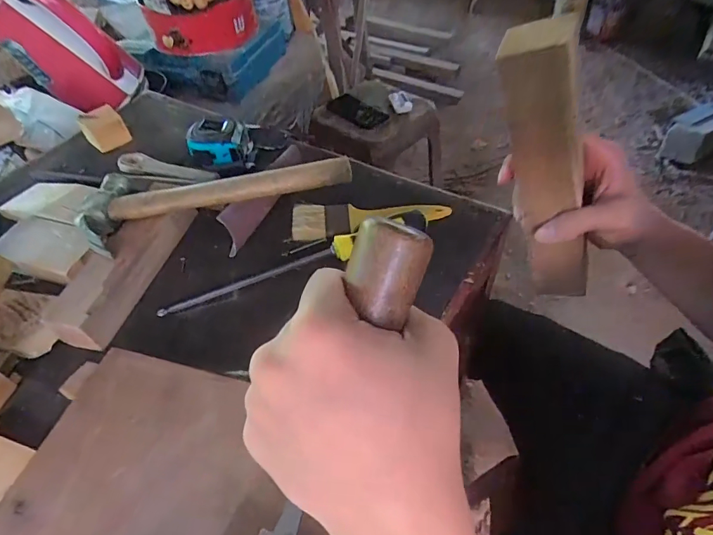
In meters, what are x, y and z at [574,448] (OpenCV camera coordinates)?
(0.288, 0.239, 0.576)

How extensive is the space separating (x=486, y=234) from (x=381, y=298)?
375mm

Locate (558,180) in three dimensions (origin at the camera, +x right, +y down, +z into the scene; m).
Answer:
(0.175, -0.075, 0.378)

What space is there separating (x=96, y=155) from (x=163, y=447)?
473mm

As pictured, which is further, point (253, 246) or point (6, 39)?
point (6, 39)

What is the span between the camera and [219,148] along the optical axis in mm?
537

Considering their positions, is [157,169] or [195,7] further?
[195,7]

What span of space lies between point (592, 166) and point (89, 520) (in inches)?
18.47

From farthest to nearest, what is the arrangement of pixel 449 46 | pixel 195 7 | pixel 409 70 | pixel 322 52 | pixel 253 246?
pixel 449 46, pixel 409 70, pixel 322 52, pixel 195 7, pixel 253 246

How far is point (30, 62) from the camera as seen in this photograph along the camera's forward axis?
27.80 inches

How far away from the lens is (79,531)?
291 mm

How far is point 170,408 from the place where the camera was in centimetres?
33.6

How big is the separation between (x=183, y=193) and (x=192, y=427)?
0.234 m

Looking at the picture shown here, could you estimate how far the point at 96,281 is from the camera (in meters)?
0.408

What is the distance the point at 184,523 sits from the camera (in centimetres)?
29.0

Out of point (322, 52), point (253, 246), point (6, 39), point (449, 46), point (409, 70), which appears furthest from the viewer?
point (449, 46)

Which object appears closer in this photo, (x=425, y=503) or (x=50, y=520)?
(x=425, y=503)

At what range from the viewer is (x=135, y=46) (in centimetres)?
90.1

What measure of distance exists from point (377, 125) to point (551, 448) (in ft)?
2.666

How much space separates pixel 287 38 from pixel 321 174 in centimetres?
79.3

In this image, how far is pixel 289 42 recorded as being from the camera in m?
1.092

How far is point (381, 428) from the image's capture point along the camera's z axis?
0.502ft

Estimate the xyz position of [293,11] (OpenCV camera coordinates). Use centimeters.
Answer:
(-15.7, -63.4, 108.0)
